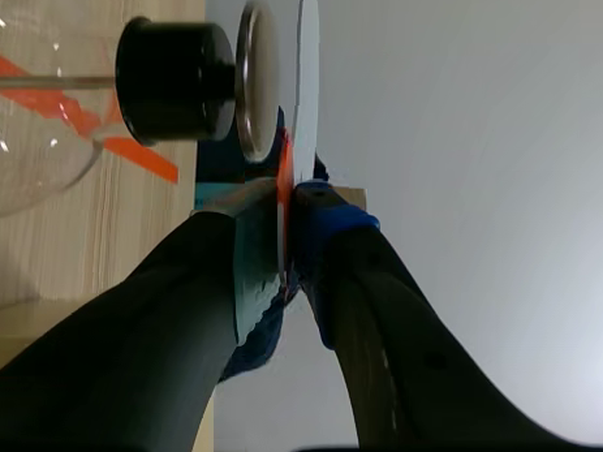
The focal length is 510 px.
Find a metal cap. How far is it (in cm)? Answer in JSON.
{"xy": [257, 51], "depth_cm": 15.3}
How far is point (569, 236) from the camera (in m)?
1.284
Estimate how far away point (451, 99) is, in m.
1.099
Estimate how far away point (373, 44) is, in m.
1.040
